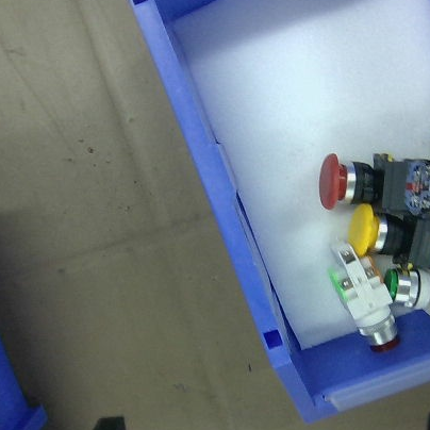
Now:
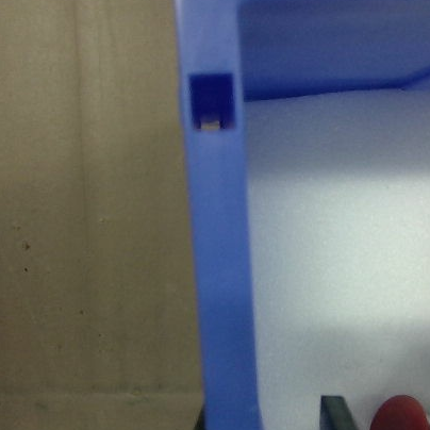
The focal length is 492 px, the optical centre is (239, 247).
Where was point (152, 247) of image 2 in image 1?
[164, 127]
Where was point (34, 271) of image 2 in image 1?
[100, 165]
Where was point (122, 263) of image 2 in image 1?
[149, 143]
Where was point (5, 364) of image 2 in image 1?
[100, 229]
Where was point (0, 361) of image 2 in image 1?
[97, 228]
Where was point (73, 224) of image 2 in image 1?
[114, 128]
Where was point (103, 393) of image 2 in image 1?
[163, 229]
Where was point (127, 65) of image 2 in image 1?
[115, 20]
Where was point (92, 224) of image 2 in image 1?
[124, 124]
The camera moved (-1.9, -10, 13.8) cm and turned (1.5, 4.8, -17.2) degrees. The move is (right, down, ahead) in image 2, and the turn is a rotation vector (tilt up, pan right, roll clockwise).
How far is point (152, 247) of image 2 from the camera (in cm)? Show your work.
Match in image 1: (164, 127)
Lens distortion: small
With the camera's turn undone = (164, 127) rotated by (-1.5, -4.8, 17.2) degrees = (160, 116)
Parallax in y = 116 − 247 = -131 px
Pixels from centre = 116 − 247 = -131 px
Depth = (focal length × move down − pixels from centre × move ahead) / parallax = (492 × (-10) − (-131) × 13.8) / (-131) = (-4920 − (-1807.8)) / (-131) = -3112.2 / (-131) = 23.8 cm
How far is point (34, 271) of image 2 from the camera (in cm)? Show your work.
Match in image 1: (100, 165)
Lens distortion: small
With the camera's turn undone = (100, 165) rotated by (-1.5, -4.8, 17.2) degrees = (85, 132)
Parallax in y = 132 − 271 = -139 px
Pixels from centre = 132 − 247 = -115 px
Depth = (focal length × move down − pixels from centre × move ahead) / parallax = (492 × (-10) − (-115) × 13.8) / (-139) = (-4920 − (-1587)) / (-139) = -3333 / (-139) = 24.0 cm
